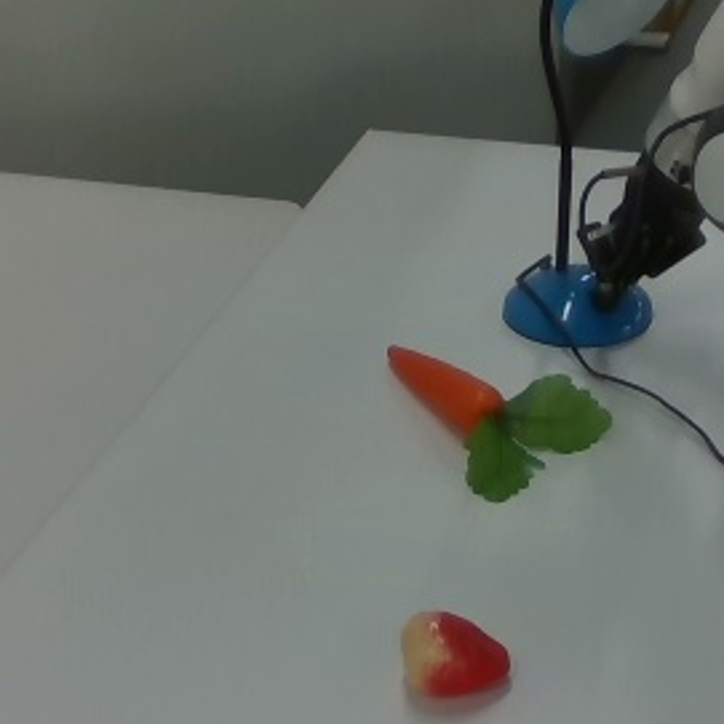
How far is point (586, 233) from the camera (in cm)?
137.9
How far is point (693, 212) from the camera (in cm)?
133.3
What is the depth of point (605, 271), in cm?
140.8
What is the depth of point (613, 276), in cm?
142.8
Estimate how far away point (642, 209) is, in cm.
134.4
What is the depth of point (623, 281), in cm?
143.4
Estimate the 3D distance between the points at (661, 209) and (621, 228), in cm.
4.4
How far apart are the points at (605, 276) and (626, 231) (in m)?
0.056
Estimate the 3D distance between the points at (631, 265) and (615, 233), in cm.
4.5
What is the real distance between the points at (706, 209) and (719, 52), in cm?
13.0
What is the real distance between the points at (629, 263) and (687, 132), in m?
0.157
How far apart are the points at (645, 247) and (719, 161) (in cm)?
23.4
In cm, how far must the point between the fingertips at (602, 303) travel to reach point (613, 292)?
3.1
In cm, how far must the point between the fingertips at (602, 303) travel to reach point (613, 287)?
3.3
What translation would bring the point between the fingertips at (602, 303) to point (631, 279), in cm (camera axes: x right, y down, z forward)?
2.0, -1.5, -4.0
